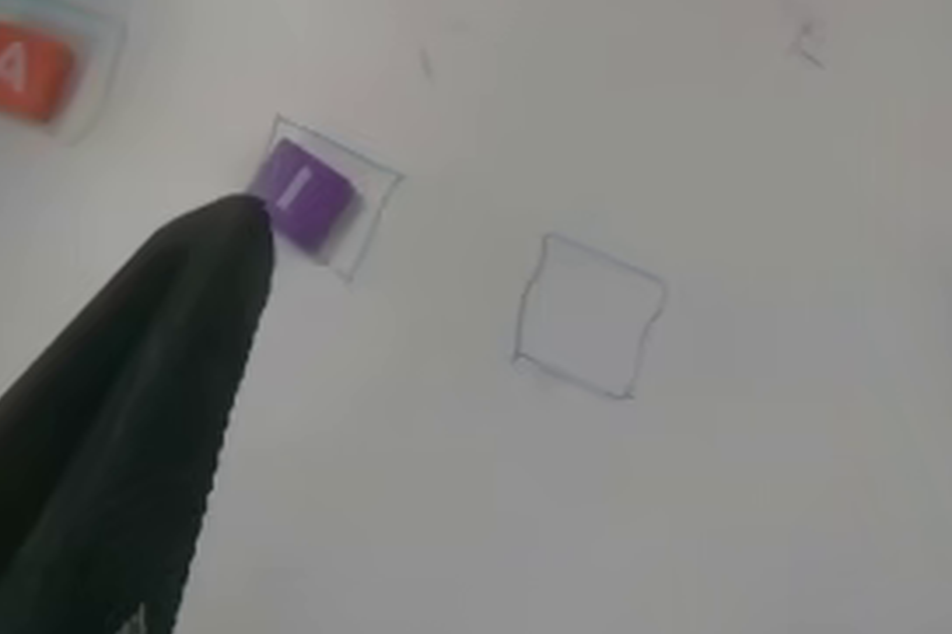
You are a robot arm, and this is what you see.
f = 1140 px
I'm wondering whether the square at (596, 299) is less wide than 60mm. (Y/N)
Y
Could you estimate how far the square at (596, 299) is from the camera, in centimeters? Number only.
42.7
